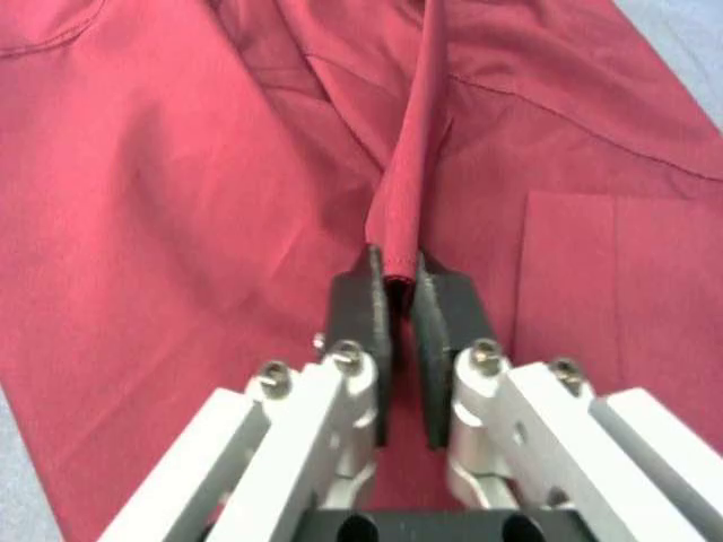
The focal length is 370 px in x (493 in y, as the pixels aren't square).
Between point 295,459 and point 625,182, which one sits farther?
point 625,182

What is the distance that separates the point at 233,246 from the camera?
169 millimetres

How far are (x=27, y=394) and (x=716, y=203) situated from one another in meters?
0.309

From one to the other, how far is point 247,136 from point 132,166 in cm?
5.7

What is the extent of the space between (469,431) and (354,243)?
9.0 cm

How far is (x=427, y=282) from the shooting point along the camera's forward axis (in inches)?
4.50

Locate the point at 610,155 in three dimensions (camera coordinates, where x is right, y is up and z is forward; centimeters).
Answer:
(12.7, 4.5, 18.3)

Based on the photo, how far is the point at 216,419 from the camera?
0.075 meters

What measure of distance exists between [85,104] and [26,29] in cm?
5.8

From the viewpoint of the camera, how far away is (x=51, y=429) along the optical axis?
140mm

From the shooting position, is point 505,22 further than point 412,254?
Yes

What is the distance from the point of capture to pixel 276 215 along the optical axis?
171mm

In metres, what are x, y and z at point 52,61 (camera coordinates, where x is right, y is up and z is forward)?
(-0.174, 0.091, 0.206)

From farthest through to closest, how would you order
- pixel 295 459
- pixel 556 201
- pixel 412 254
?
pixel 556 201 > pixel 412 254 > pixel 295 459

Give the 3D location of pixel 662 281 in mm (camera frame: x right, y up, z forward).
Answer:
(134, -3, 160)

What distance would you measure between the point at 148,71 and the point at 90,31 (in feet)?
0.147

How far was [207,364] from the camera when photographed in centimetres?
14.9

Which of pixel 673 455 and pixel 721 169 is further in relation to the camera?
pixel 721 169

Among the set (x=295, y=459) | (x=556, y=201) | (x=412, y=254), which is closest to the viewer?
(x=295, y=459)

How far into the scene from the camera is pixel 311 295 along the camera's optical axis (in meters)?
0.159

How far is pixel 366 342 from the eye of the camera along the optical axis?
9.4 centimetres

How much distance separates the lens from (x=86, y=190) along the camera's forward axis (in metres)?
0.176

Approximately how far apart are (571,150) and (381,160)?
98mm
